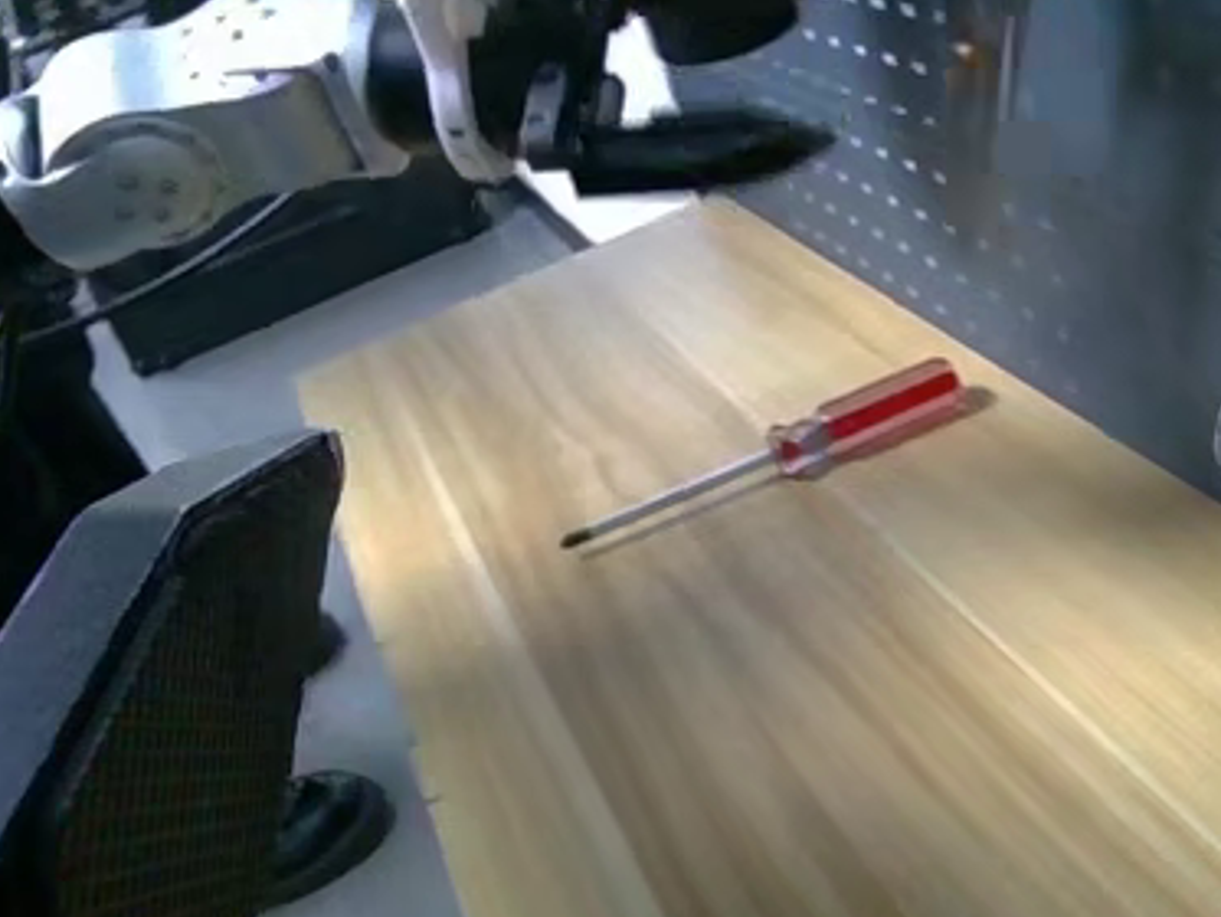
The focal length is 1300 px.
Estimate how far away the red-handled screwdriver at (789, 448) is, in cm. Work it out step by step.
Actual size ≈ 18.3 cm
Endpoints: (560, 543), (957, 380)
Size in pixels = sqrt((957 - 560)^2 + (543 - 380)^2) = 429 px
Depth = focal length * actual size / size in pixels = 1300 * 18.3 / 429 = 55.5 cm
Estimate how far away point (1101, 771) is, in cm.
37.0
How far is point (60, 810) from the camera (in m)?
0.060
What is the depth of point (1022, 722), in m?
0.394
